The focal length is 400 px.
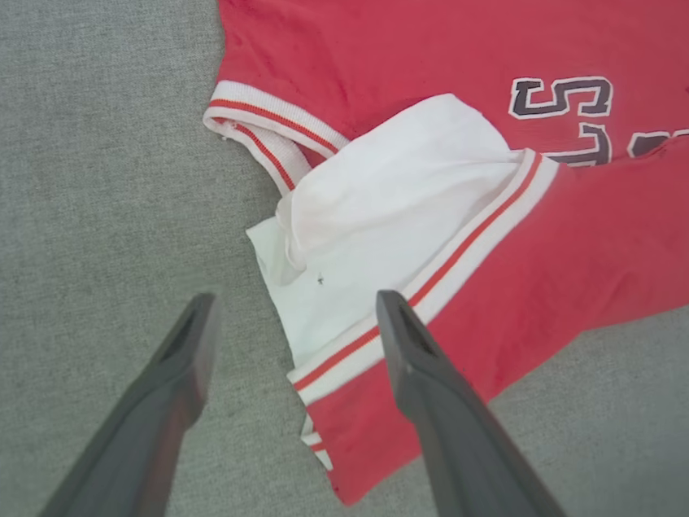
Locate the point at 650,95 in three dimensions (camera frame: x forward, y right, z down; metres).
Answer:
(0.261, 0.194, -0.104)

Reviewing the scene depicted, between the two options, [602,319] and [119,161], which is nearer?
[119,161]

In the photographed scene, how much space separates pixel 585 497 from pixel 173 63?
31.5 cm

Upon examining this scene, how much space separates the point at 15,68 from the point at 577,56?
313mm

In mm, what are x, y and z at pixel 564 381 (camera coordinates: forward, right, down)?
(225, 115, 65)

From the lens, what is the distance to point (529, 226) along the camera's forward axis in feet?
0.719

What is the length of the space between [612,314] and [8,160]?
0.319 meters

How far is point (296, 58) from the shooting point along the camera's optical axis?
195 millimetres

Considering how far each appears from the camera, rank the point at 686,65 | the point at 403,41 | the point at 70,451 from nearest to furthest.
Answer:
the point at 70,451 → the point at 403,41 → the point at 686,65

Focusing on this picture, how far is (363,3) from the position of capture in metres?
0.207

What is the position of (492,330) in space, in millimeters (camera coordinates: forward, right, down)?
(212, 74, 36)

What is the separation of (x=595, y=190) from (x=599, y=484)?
6.36 inches

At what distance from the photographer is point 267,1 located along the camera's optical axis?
7.45 inches

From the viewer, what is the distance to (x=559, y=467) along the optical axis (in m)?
0.223

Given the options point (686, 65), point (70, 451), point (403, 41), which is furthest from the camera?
point (686, 65)

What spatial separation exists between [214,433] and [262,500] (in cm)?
3.8

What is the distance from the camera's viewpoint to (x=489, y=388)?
0.212 m

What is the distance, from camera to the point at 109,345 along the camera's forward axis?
0.166 meters

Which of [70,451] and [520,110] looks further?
[520,110]

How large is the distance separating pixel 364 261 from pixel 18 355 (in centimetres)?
15.7

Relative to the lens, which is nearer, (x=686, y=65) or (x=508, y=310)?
(x=508, y=310)

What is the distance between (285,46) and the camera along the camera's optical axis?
0.194m

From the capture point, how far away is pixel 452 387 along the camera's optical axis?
0.076 m
